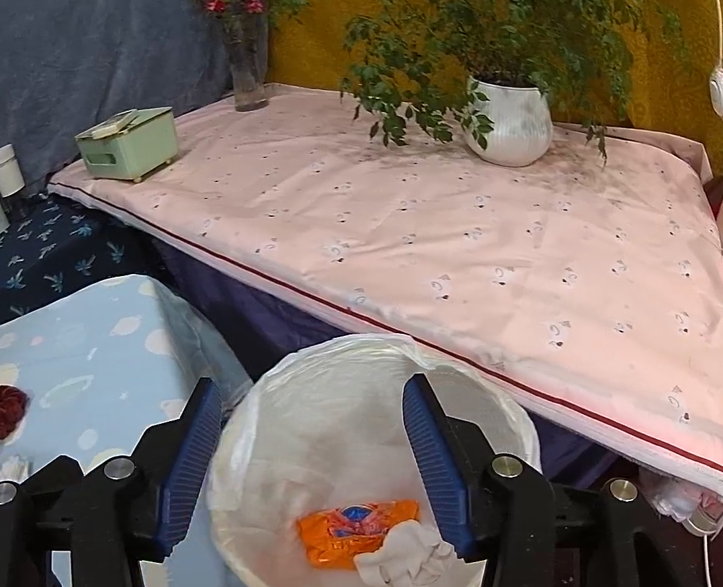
Prompt: Give a pixel on a white tissue, and its distance along the optical axis in centimetres.
Response: (404, 565), 39.1 cm

Prompt: Please tell me the depth of the bin @ (343, 350) as seen from the camera. (in centimetres)
Response: 36.8 cm

Prompt: depth from camera for point (255, 35)
(in centimetres)
Response: 97.2 cm

Prompt: Estimate the camera's range to point (111, 395). (in centimetres)
Response: 35.8 cm

Prompt: What depth does the camera see the orange wrapper at in centimetres?
Response: 44.4 cm

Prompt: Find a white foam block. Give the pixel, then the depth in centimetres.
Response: not visible

